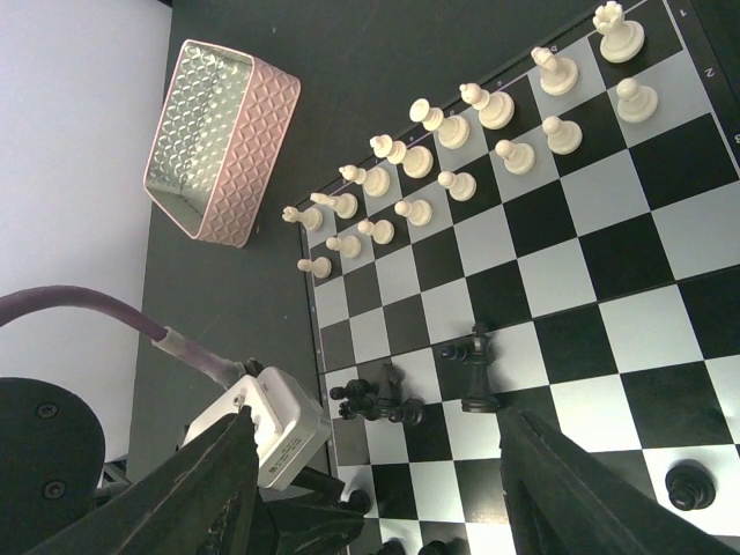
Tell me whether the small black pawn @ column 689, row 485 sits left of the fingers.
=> nope
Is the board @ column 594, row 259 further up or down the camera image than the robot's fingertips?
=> up
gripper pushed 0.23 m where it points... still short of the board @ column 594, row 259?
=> nope
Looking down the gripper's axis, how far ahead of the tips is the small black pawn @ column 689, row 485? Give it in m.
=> approx. 0.051 m
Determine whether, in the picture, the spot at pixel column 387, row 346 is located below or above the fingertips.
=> above
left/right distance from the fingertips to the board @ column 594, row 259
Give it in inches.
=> right: 4.0 in
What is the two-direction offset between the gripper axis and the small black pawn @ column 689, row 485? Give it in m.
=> right: 0.121 m, down: 0.075 m
